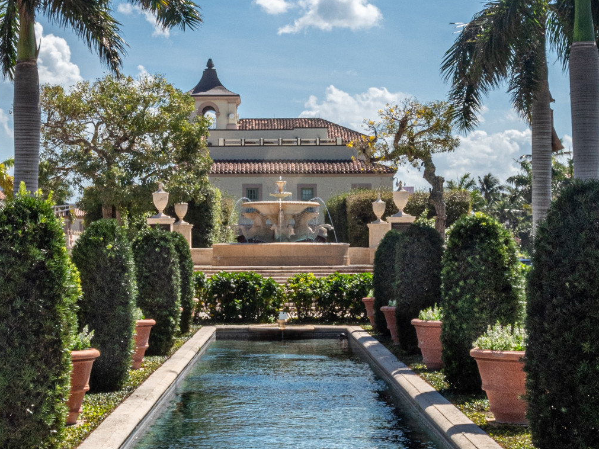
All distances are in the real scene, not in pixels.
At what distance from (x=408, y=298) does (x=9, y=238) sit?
828 centimetres

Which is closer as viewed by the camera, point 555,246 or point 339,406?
point 555,246

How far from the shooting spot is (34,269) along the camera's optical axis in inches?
225

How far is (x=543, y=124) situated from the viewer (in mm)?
14782

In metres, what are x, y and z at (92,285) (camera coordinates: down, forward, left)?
(0.70, 9.37, 2.40)

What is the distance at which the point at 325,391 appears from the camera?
10.7 metres

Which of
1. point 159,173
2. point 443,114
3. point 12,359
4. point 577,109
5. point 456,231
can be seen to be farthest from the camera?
point 159,173

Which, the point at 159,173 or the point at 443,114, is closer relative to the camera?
the point at 443,114

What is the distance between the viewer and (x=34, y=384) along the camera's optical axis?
5640mm

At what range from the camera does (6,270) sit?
5.62 m

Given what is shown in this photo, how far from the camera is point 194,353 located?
14.1 meters

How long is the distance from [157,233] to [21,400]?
26.2 ft

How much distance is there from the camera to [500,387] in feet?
25.3

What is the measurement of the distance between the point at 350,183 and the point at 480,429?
4837 centimetres

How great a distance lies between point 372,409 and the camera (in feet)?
31.0

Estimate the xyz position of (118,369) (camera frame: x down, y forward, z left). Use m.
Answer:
(1.72, 9.64, 2.16)

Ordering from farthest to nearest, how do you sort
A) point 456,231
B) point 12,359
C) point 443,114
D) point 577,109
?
point 443,114 > point 577,109 > point 456,231 > point 12,359

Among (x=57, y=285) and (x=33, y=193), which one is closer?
(x=57, y=285)

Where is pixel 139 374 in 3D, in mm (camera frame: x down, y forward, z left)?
(2064, 11135, 2199)

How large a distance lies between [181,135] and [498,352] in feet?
96.5

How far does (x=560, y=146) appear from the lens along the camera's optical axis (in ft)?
59.1

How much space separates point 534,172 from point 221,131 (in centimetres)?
4932

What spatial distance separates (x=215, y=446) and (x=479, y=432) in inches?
95.6
